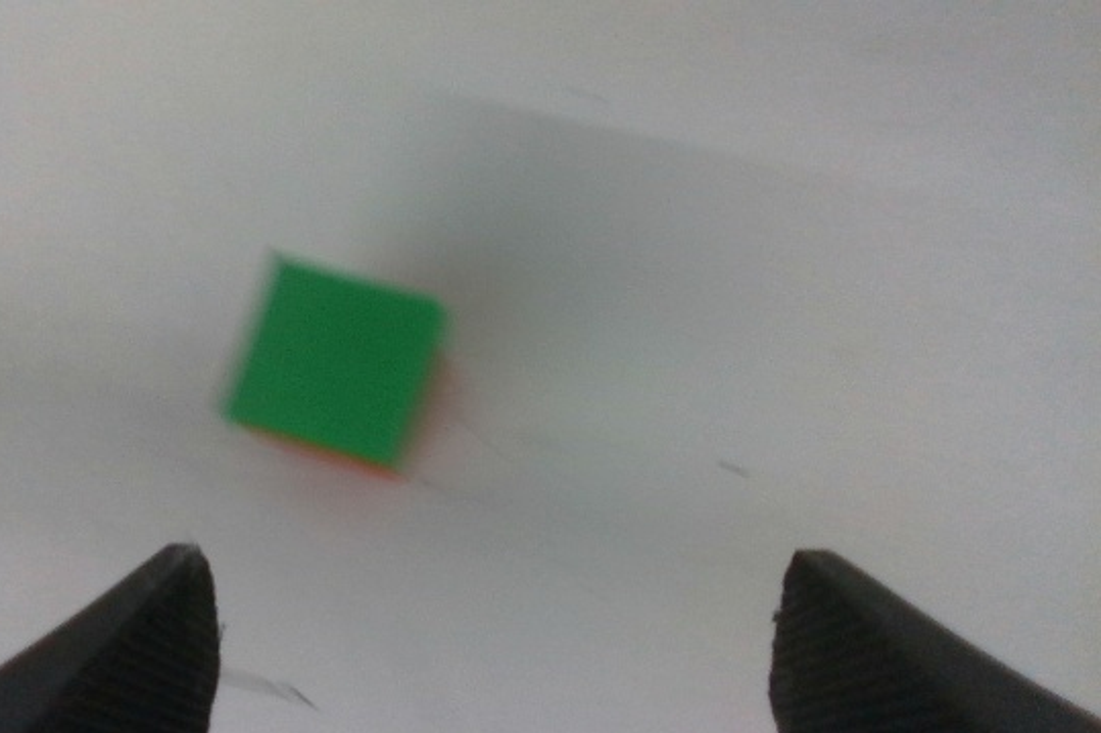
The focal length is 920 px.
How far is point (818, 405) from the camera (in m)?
0.36
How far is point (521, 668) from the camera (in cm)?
34.9
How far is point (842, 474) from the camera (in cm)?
35.3
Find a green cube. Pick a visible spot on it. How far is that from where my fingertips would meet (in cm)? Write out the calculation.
Where the fingertips would meet: pixel (499, 611), depth ≈ 11.9 cm
Green cube: pixel (338, 362), depth ≈ 25.7 cm
Ahead = object depth − fingertip depth = 25.7 − 11.9 = 13.8 cm
Right of the fingertips ≈ -3.7 cm
Down from the fingertips ≈ -3.2 cm
Distance = √(ahead² + right² + down²) = √(13.8² + (-3.7)² + (-3.2)²) = 14.6 cm
